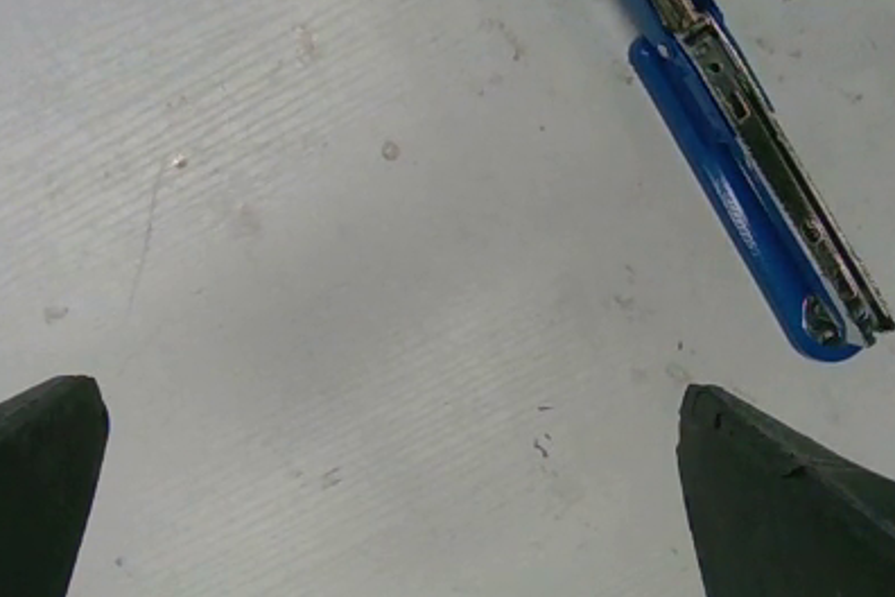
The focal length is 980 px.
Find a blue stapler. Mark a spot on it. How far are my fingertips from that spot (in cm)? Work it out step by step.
Where the fingertips would meet: pixel (387, 401), depth: about 14.9 cm
Blue stapler: pixel (690, 64), depth: about 35.3 cm
Forward = object depth - fingertip depth = 35.3 - 14.9 = 20.4 cm
Right of the fingertips: about 10.2 cm
Down from the fingertips: about -9.8 cm
Straight-line distance = sqrt(forward^2 + right^2 + down^2) = sqrt(20.4^2 + 10.2^2 + (-9.8)^2) = 24.8 cm
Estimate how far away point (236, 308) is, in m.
0.367
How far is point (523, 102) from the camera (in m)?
0.372
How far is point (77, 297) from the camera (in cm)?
35.9
